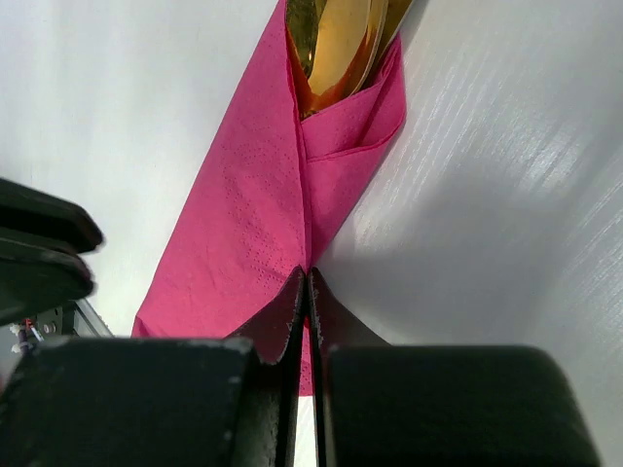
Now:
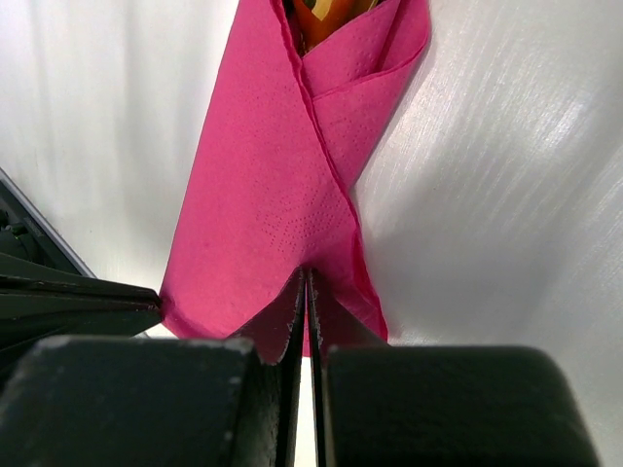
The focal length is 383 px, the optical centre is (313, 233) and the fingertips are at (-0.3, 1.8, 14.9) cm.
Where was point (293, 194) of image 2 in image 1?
[284, 237]
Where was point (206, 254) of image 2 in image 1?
[191, 286]
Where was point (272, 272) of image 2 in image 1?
[256, 300]
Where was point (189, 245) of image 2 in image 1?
[173, 277]
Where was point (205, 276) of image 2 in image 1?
[188, 307]
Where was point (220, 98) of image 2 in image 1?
[218, 151]
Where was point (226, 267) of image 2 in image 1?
[210, 299]
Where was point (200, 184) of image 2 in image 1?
[190, 221]
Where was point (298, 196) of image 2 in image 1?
[288, 238]
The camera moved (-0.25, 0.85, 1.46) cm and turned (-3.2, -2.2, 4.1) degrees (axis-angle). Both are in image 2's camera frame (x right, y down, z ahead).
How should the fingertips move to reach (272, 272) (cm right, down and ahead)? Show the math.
Same point in image 1: (256, 300)
Lens distortion: small
Corrected for the turn = (256, 300) rotated by (3.2, 2.2, -4.1) degrees = (275, 281)
Parallax in y = 281 - 272 = 9 px, too small to triangulate
Estimated depth ~ 15.6 cm
Right of the camera = (x - centre x) * depth / focal length = (272 - 313) * 15.6 / 383 = -1.7 cm
Down from the camera = (y - centre y) * depth / focal length = (272 - 233) * 15.6 / 383 = 1.6 cm
From the fingertips = (right, down, depth) - fingertips = (-1.7, 1.6, 15.6) - (-0.3, 1.8, 14.9) = (-1.4, -0.2, 0.7) cm
Would the fingertips close on that exact spot? maybe
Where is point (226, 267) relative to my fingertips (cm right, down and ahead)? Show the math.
Same point in image 1: (210, 299)
Lens distortion: small, but there's too little parallax to triangulate reliably
Estimated depth ~ 16.7 cm
Right of the camera = (x - centre x) * depth / focal length = (226 - 313) * 16.7 / 383 = -3.8 cm
Down from the camera = (y - centre y) * depth / focal length = (267 - 233) * 16.7 / 383 = 1.5 cm
From the fingertips = (right, down, depth) - fingertips = (-3.8, 1.5, 16.7) - (-0.3, 1.8, 14.9) = (-3.5, -0.3, 1.8) cm
Would the fingertips close on that exact spot? maybe
